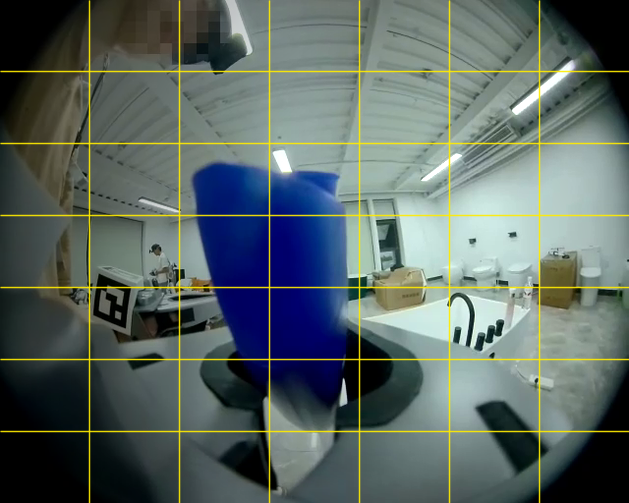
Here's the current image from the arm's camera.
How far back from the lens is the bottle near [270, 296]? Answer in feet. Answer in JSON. {"value_ft": 0.2}
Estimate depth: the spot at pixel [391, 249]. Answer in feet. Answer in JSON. {"value_ft": 13.5}
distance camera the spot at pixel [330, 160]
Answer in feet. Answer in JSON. {"value_ft": 8.7}
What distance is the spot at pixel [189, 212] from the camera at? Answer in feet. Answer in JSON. {"value_ft": 13.0}
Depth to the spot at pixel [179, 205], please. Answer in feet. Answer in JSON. {"value_ft": 11.1}
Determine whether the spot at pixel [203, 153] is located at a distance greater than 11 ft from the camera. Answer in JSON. {"value": false}
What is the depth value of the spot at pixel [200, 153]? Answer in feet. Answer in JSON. {"value_ft": 6.0}
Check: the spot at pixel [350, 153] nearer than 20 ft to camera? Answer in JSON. {"value": true}
